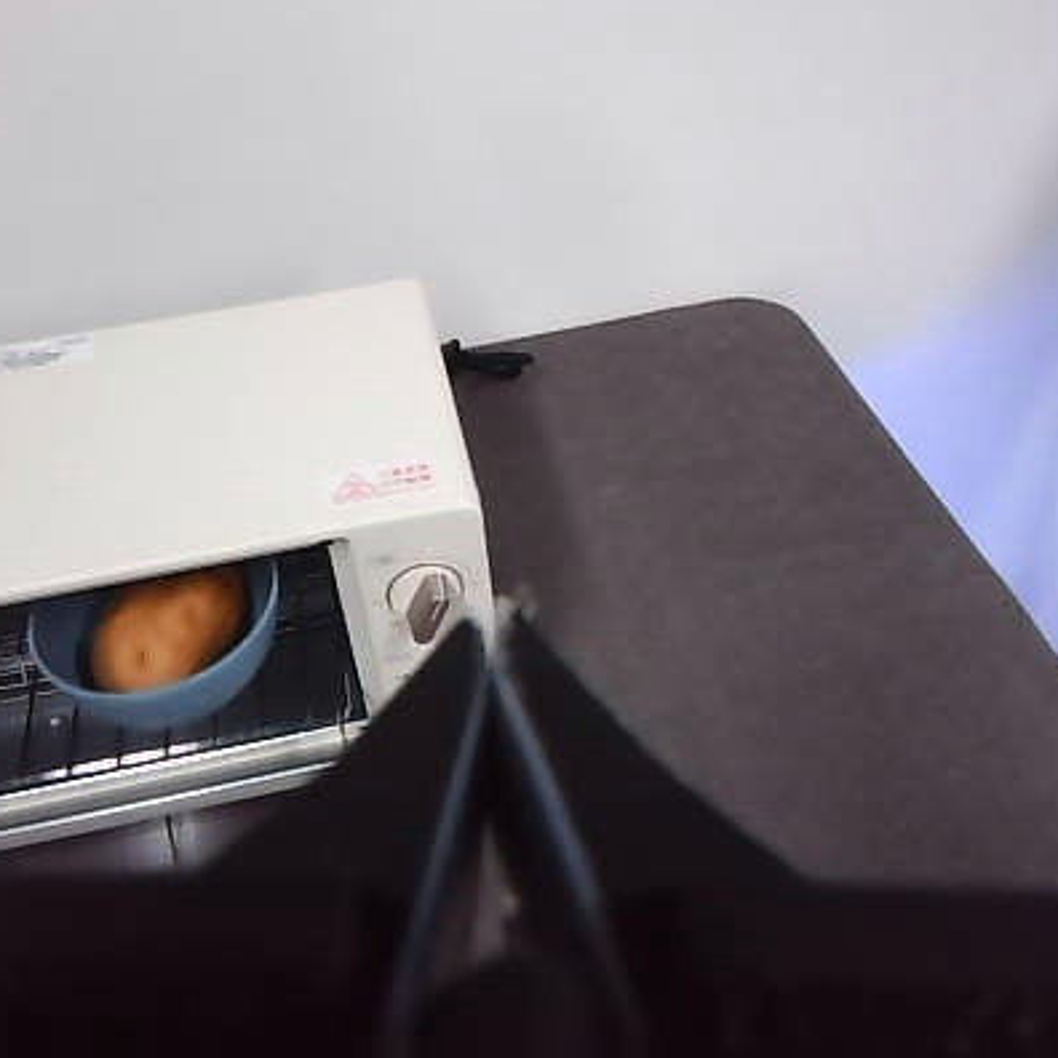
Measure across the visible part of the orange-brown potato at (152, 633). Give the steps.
Physical size ≈ 7.1 cm
Edges: (91, 646), (240, 615)
Apparent size = sqrt((240 - 91)^2 + (646 - 615)^2) = 152 px
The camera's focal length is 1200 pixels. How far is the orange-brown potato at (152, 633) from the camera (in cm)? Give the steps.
Distance = focal length * physical size / apparent size = 1200 * 7.1 / 152 = 56.1 cm
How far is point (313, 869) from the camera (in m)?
0.079
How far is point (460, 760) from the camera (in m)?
0.097
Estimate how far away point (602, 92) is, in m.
0.889
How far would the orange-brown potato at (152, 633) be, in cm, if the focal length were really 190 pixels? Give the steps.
Distance = focal length * physical size / apparent size = 190 * 7.1 / 152 = 8.9 cm
